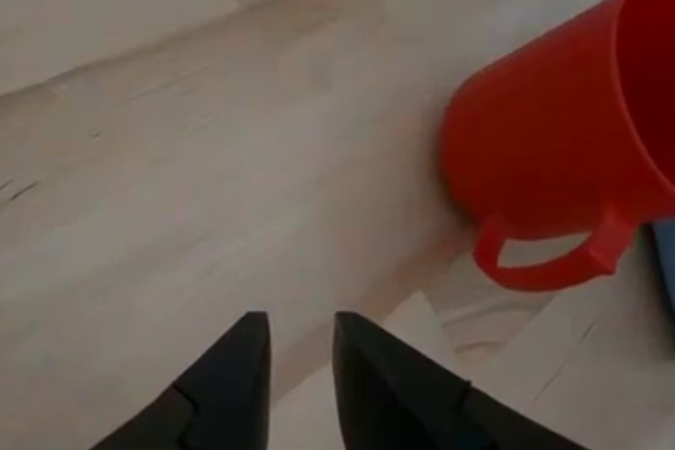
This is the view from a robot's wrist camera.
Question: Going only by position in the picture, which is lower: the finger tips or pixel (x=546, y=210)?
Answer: the finger tips

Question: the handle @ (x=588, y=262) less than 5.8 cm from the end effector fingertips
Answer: no

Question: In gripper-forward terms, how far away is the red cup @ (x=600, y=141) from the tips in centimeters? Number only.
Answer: 9.8

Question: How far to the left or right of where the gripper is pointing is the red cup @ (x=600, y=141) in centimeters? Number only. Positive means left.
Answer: -10.5

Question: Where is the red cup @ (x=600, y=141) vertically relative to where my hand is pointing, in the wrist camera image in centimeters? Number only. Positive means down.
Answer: -2.0

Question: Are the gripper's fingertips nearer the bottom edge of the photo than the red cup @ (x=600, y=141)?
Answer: yes

